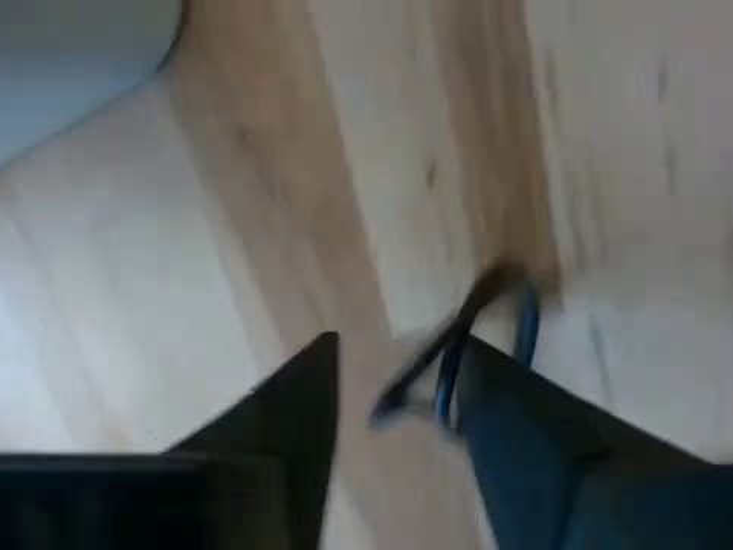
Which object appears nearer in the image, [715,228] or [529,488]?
[529,488]

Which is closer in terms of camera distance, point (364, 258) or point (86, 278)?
point (364, 258)

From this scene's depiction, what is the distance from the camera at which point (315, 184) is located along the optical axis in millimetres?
126

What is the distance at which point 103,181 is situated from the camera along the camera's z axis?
0.461 ft

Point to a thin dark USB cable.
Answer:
(458, 330)

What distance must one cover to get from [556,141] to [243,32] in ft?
0.253

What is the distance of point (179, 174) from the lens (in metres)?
0.134

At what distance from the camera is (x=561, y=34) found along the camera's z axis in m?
0.103

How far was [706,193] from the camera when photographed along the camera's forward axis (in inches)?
4.18

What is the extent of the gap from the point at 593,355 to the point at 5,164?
0.575 ft

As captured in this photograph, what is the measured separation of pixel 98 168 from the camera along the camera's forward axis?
14.0cm

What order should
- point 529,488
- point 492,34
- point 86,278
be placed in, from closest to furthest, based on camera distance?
point 529,488, point 492,34, point 86,278

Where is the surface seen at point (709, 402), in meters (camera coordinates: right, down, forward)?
(0.084, 0.031, 0.121)

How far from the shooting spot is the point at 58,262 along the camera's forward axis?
0.155 metres

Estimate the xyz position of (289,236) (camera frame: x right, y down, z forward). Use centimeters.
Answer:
(-2.1, -1.0, 13.3)

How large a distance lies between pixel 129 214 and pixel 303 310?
5.8 centimetres

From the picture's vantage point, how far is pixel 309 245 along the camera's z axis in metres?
0.132

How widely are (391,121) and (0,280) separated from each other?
14.3 cm
